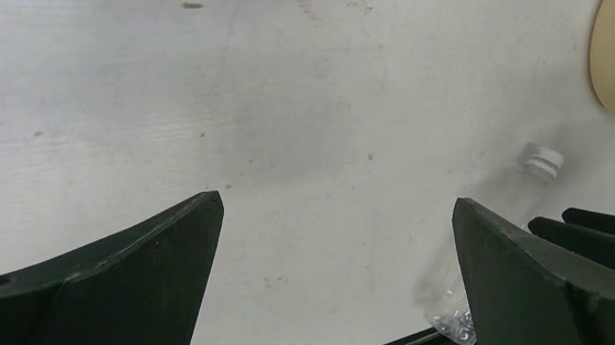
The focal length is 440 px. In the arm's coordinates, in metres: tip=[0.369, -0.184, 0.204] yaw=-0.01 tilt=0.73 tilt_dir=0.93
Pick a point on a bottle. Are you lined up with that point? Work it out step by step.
Bottle: pixel (522, 187)
Spot straight below the gripper: (223, 104)
Offset right in the picture ≈ 0.319 m
Offset up in the picture ≈ -0.125 m
Picture right, in the arm's axes = (cos(yaw), sin(yaw)) = (cos(-0.01), sin(-0.01)) = (1.000, -0.010)
Picture up, in the arm's axes = (-sin(yaw), cos(yaw)) = (0.010, 1.000)
Move = offset right × picture right + offset up × picture up = 0.319 × (1.000, -0.010) + (-0.125) × (0.010, 1.000) = (0.318, -0.128) m
New position = tip + move = (0.369, -0.184) + (0.318, -0.128) = (0.687, -0.312) m
Distance to move = √(0.318² + (-0.128)²) = 0.343 m
Lined up (within 0.02 m)? 0.343 ≥ 0.02, so no
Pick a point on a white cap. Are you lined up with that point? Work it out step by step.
White cap: pixel (544, 163)
Spot straight below the gripper: (223, 104)
Offset right in the picture ≈ 0.334 m
Offset up in the picture ≈ -0.094 m
Picture right, in the arm's axes = (cos(yaw), sin(yaw)) = (cos(-0.01), sin(-0.01)) = (1.000, -0.010)
Picture up, in the arm's axes = (-sin(yaw), cos(yaw)) = (0.010, 1.000)
Move = offset right × picture right + offset up × picture up = 0.334 × (1.000, -0.010) + (-0.094) × (0.010, 1.000) = (0.333, -0.097) m
New position = tip + move = (0.369, -0.184) + (0.333, -0.097) = (0.702, -0.281) m
Distance to move = √(0.333² + (-0.097)²) = 0.347 m
Lined up (within 0.02 m)? 0.347 ≥ 0.02, so no
